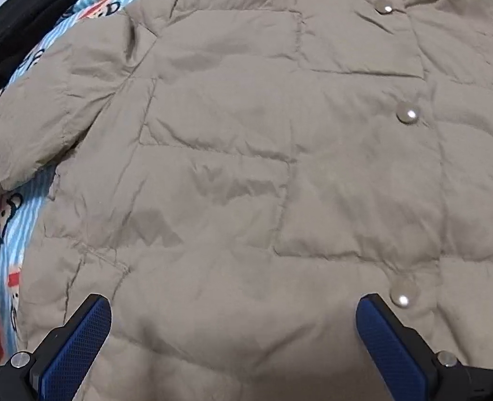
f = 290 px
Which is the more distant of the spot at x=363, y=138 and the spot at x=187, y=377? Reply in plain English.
My answer is the spot at x=363, y=138.
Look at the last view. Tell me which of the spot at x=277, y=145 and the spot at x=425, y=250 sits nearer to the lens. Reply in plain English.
The spot at x=425, y=250.
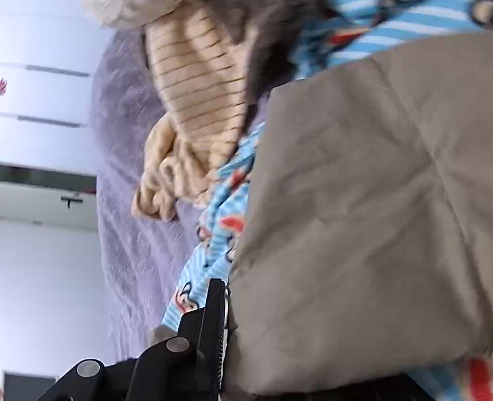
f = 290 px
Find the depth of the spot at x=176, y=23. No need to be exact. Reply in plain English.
About 0.37m from the camera.
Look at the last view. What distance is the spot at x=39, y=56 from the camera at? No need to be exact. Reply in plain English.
I'd say 1.50m.
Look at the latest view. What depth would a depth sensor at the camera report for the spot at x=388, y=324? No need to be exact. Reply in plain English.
The spot at x=388, y=324 sits about 0.06m away.
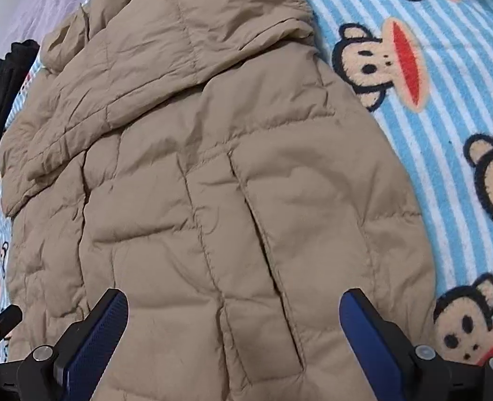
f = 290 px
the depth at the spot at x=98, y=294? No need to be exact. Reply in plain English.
Maybe 0.22m.
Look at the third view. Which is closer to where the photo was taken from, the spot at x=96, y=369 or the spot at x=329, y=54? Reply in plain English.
The spot at x=96, y=369 is in front.
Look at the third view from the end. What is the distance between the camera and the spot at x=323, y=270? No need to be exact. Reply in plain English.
About 0.14m from the camera.
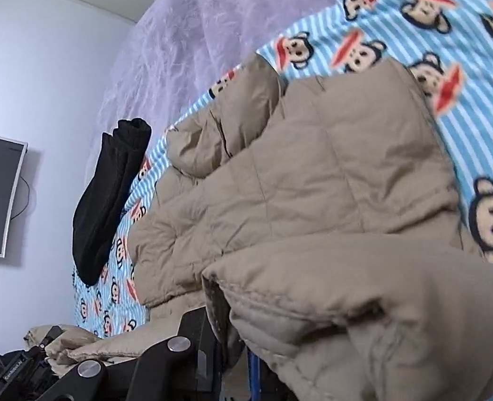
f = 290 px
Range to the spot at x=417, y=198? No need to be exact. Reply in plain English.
Roughly 0.22m.
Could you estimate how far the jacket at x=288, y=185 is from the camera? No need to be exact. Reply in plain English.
Its depth is about 0.32m.
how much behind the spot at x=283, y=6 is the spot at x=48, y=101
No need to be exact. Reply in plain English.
Roughly 1.16m farther from the camera.
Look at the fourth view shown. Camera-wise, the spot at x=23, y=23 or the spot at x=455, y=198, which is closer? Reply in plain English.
The spot at x=455, y=198 is nearer.
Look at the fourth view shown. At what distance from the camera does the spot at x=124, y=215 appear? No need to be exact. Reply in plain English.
0.68m or so.
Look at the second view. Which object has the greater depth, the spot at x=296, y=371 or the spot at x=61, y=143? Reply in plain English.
My answer is the spot at x=61, y=143.
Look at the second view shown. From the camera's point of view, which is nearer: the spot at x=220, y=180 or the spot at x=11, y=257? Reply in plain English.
Looks like the spot at x=220, y=180.
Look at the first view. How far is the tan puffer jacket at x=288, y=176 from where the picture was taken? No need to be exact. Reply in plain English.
Looks like 0.16m.
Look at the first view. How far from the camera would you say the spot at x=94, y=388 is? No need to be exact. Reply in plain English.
It's 0.15m away.
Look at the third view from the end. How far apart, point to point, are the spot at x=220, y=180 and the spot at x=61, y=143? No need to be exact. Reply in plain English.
2.09m or so.
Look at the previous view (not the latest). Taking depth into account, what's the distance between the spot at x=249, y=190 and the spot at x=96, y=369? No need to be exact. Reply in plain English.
~0.13m
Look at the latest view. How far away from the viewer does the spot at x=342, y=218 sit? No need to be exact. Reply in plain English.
0.27m from the camera.
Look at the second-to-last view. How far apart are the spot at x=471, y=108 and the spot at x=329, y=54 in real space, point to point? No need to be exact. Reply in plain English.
I get 0.11m.
